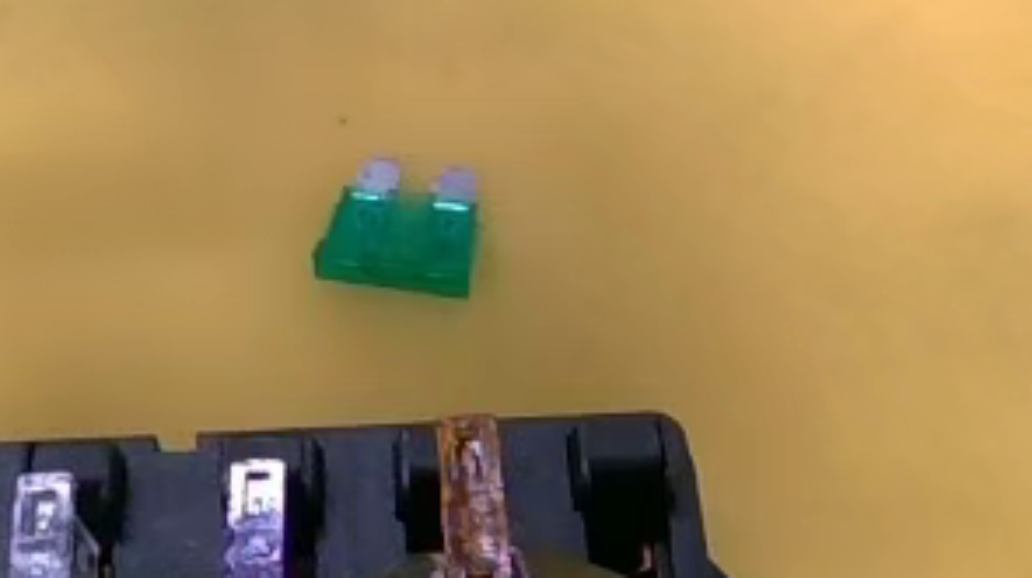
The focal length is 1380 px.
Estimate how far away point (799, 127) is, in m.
0.17
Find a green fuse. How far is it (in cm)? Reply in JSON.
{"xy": [407, 239], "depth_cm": 15.8}
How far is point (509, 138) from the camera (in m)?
0.17
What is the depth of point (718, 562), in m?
0.14
